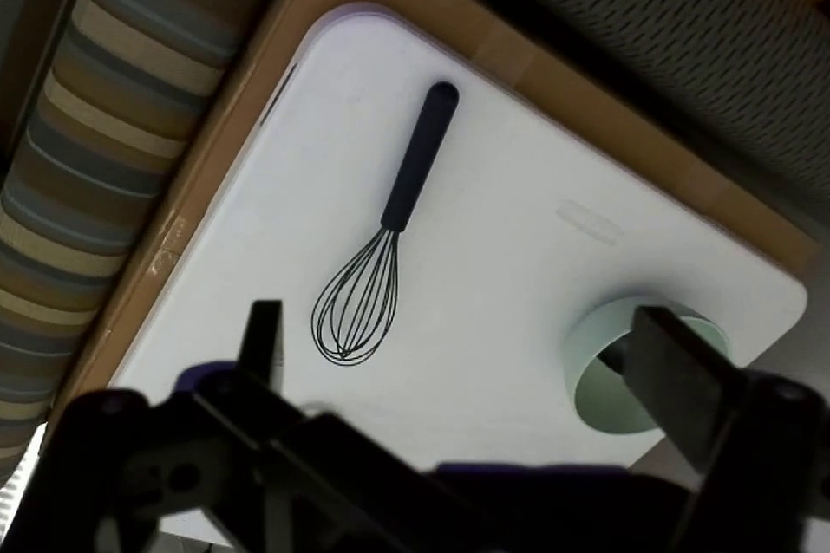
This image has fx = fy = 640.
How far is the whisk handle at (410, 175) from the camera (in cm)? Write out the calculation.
Actual size ≈ 12.8 cm
Edge pixels: (389, 230), (448, 83)
Size in pixels = √((448 - 389)² + (230 - 83)²) = 158 px
Distance = focal length · actual size / size in pixels = 640 · 12.8 / 158 = 51.8 cm
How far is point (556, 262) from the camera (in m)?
0.595
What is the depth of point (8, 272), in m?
0.595
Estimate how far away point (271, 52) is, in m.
0.499
